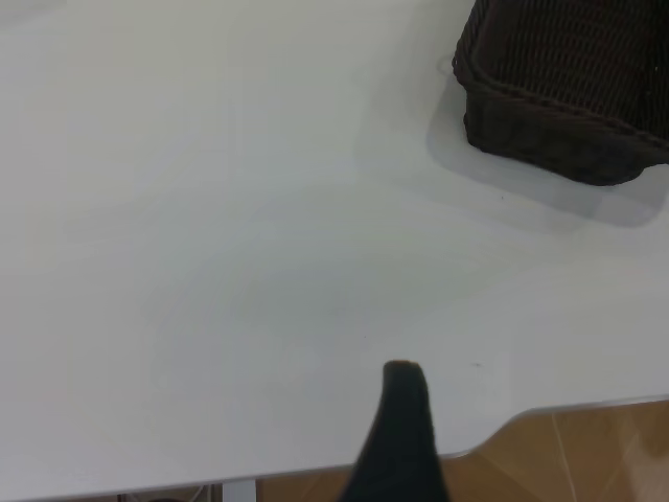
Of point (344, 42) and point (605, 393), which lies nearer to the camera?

Point (605, 393)

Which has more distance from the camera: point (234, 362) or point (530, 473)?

Point (530, 473)

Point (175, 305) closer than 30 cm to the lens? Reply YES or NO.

NO

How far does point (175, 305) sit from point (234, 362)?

Approximately 6.9 cm

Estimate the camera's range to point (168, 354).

Approximately 49.7 cm

